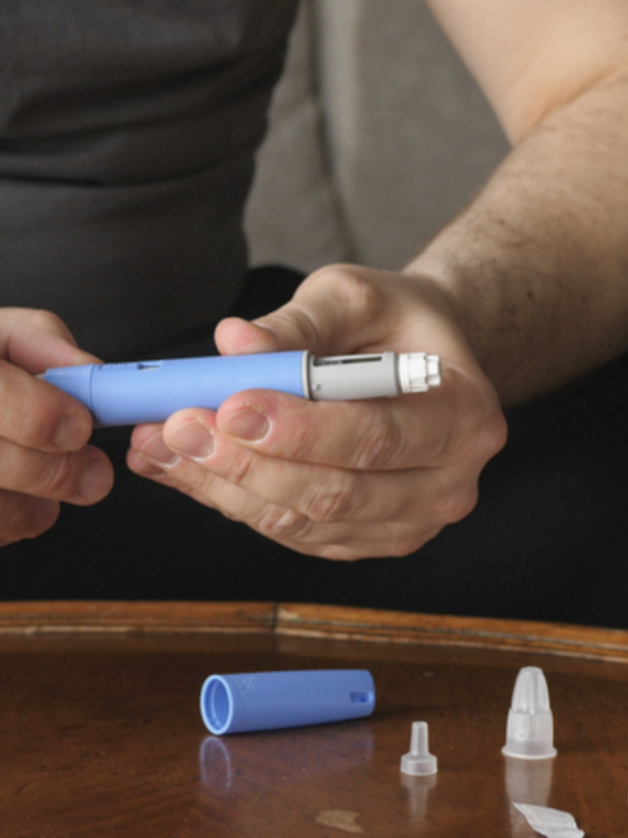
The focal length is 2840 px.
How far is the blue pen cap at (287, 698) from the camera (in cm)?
93.1
